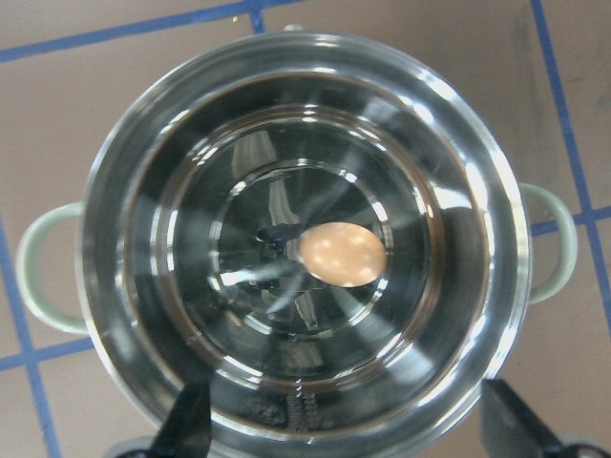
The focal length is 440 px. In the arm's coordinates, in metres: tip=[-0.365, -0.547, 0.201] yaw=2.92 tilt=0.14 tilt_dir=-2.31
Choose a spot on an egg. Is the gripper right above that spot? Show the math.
Egg: at (342, 253)
Spot straight below the gripper: (309, 313)
Error right in the image ≈ 0.016 m
Error up in the image ≈ 0.046 m
Image right, in the arm's axes = (cos(yaw), sin(yaw)) = (cos(2.92), sin(2.92)) = (-0.976, 0.220)
Image up, in the arm's axes = (-sin(yaw), cos(yaw)) = (-0.220, -0.976)
Move = error right · image right + error up · image up = 0.016 · (-0.976, 0.220) + 0.046 · (-0.220, -0.976) = (-0.026, -0.041) m
Target = tip + move = (-0.365, -0.547) + (-0.026, -0.041) = (-0.391, -0.588) m
Length of the move = √((-0.026)² + (-0.041)²) = 0.049 m
Lined up (within 0.02 m)? 0.049 ≥ 0.02, so no
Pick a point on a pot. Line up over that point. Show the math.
Pot: at (277, 135)
Spot straight below the gripper: (309, 313)
Error right in the image ≈ -0.023 m
Error up in the image ≈ 0.125 m
Image right, in the arm's axes = (cos(yaw), sin(yaw)) = (cos(2.92), sin(2.92)) = (-0.976, 0.220)
Image up, in the arm's axes = (-sin(yaw), cos(yaw)) = (-0.220, -0.976)
Move = error right · image right + error up · image up = -0.023 · (-0.976, 0.220) + 0.125 · (-0.220, -0.976) = (-0.005, -0.127) m
Target = tip + move = (-0.365, -0.547) + (-0.005, -0.127) = (-0.370, -0.674) m
Length of the move = √((-0.005)² + (-0.127)²) = 0.127 m
Lined up already (within 0.02 m)? 0.127 ≥ 0.02, so no
